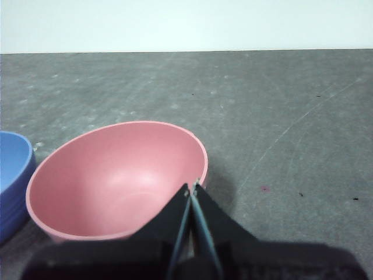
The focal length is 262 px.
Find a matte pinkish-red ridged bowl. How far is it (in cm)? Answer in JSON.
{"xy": [114, 178], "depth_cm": 29.2}
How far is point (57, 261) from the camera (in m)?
0.053
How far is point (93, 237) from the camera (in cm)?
15.7
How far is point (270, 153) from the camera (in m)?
0.341
